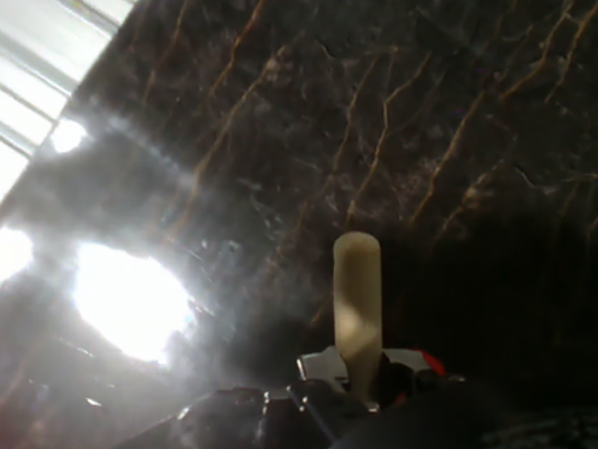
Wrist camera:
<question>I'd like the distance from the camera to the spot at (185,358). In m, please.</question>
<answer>Roughly 0.382 meters.</answer>
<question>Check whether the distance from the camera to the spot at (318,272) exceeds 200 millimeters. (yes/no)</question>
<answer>yes</answer>
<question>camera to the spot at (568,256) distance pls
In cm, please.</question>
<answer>Maybe 41.4 centimeters.</answer>
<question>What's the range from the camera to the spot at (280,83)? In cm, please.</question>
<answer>Estimated at 40.3 centimeters.</answer>
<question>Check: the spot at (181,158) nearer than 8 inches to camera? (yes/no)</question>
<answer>no</answer>
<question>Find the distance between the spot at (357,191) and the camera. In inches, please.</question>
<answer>The camera is 15.8 inches from the spot at (357,191).</answer>
